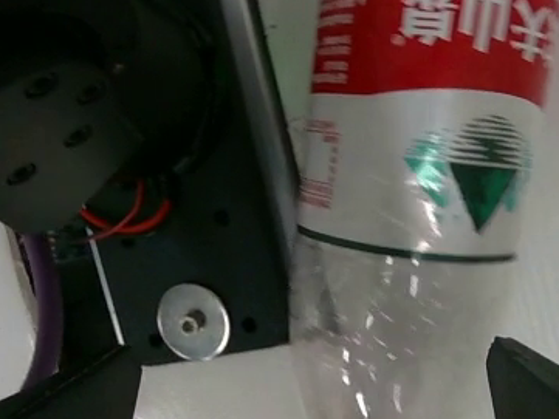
**Question:** What is the depth value of the red-label bottle at x=438, y=102?
**Answer:** 14.9 cm.

**Question:** Depth to the surface at x=212, y=328, please.
**Answer:** 22.7 cm.

**Question:** Which is closest to the camera between the surface at x=268, y=258 and the surface at x=299, y=248?
**Answer:** The surface at x=299, y=248.

**Question:** Tell me the distance between the camera and the surface at x=107, y=354.
**Answer:** 13.5 cm.

